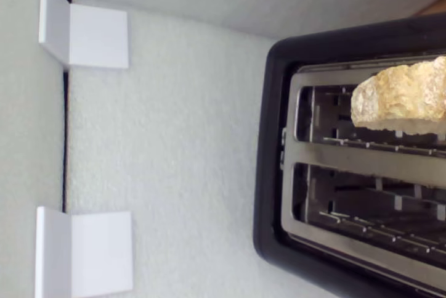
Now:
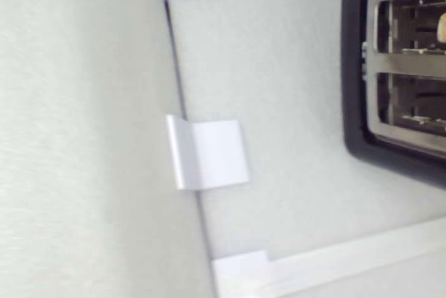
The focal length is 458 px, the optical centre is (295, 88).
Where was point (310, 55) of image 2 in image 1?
[228, 138]
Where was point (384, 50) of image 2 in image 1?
[304, 139]
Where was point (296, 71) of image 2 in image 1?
[210, 155]
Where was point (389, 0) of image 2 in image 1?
[311, 86]
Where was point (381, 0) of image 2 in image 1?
[303, 86]
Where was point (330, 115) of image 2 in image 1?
[245, 206]
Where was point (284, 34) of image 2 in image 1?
[200, 114]
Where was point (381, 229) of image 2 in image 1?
out of view
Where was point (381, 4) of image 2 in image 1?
[303, 89]
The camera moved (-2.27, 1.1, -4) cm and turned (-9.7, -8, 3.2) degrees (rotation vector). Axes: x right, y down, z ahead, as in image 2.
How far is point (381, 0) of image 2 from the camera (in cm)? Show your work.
Match in image 1: (303, 86)
Lens distortion: small
Corrected for the turn = (303, 86) rotated by (9.7, 8, -3.2) degrees = (366, 5)
Parallax in x = 366 - 381 = -15 px
Pixels from centre = 366 - 295 = 71 px
Depth = (focal length * move right - pixels from centre * move ahead) / parallax = (458 * (-2.27) - 71 * (-4)) / (-15) = (-1039.66 - (-284)) / (-15) = -755.66 / (-15) = 50.4 cm
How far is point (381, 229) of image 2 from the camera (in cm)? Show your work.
Match in image 1: out of view, so can't triangulate
Depth ≈ 60.4 cm
